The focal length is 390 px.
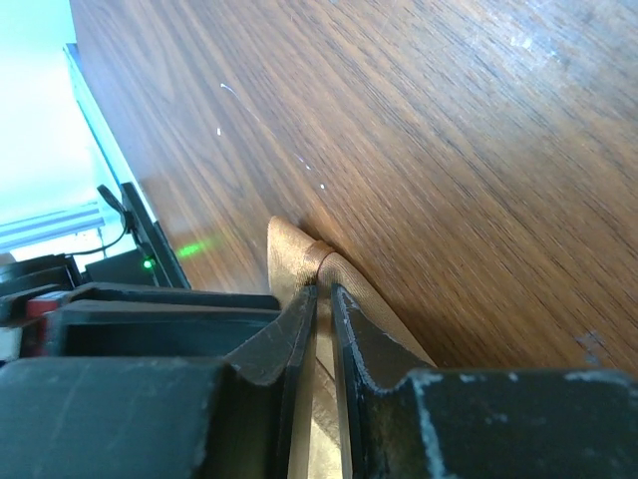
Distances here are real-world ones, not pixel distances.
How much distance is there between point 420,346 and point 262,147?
0.115m

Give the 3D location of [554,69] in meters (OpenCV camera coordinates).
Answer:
(0.042, -0.033, 0.072)

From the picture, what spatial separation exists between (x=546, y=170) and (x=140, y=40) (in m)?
0.269

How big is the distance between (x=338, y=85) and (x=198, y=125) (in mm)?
124

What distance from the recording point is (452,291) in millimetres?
110

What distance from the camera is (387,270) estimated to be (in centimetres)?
12.9

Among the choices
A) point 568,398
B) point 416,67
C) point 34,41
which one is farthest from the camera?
point 34,41

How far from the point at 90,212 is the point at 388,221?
0.697 m

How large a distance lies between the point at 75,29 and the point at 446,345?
483 millimetres

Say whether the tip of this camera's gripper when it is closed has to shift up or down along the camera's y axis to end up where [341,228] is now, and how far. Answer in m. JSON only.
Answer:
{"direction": "up", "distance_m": 0.024}

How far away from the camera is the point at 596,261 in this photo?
0.077 m

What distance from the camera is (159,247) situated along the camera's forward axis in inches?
14.99

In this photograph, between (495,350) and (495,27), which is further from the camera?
(495,350)

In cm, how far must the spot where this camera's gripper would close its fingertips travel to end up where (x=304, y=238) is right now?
2.3

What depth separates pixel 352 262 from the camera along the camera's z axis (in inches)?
5.64

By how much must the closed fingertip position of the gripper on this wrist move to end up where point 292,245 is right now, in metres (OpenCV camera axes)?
(-0.012, -0.018, 0.006)

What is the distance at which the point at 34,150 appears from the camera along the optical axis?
21.20 inches

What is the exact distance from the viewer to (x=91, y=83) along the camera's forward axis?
0.428 m

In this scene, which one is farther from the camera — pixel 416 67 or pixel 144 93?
pixel 144 93

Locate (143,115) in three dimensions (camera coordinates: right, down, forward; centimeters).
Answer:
(-14.3, -10.2, 30.3)

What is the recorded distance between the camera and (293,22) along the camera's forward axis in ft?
0.415

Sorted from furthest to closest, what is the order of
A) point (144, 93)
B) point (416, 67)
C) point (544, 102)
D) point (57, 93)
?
point (57, 93) > point (144, 93) > point (416, 67) > point (544, 102)

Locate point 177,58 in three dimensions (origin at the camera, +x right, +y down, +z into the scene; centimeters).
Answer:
(-8.2, -10.2, 21.2)

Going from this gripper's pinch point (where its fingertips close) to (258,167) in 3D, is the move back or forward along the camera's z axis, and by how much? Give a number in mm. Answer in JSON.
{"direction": "forward", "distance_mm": 28}

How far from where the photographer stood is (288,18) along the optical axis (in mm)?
128

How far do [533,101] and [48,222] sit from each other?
0.758 m

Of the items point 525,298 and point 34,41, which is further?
point 34,41
